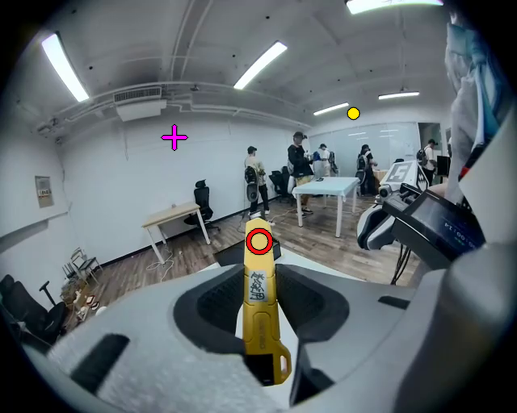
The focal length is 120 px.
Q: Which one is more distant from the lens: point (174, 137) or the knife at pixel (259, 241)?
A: point (174, 137)
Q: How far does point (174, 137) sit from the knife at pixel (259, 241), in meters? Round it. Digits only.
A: 3.2
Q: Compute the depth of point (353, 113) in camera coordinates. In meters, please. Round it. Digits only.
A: 3.1
